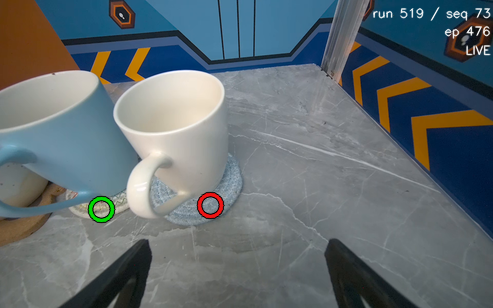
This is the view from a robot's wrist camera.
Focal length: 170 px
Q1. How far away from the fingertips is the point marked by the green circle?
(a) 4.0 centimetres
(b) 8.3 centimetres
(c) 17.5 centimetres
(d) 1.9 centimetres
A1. (c)

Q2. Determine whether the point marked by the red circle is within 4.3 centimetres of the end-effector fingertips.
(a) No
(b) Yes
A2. (a)

